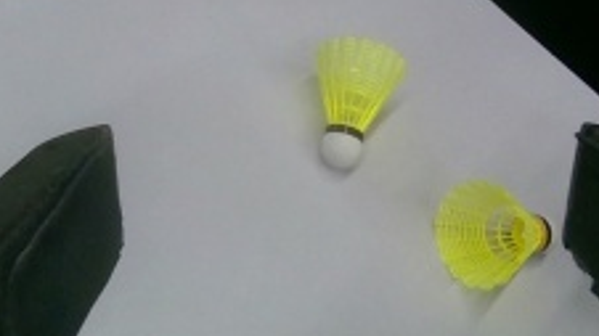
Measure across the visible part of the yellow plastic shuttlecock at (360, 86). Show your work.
Physical span ≈ 7.4 cm
Opposite edges: (360, 38), (360, 152)
Span in the image = 152 − 38 = 114 px
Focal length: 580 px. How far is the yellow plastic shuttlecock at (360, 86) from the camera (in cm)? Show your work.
Depth = focal length × physical span / span in the image = 580 × 7.4 / 114 = 37.6 cm
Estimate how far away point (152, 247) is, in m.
0.31
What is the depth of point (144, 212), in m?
0.32
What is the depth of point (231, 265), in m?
0.32
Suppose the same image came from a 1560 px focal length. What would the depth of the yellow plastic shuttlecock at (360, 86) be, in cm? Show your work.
Depth = focal length × physical span / span in the image = 1560 × 7.4 / 114 = 101.3 cm
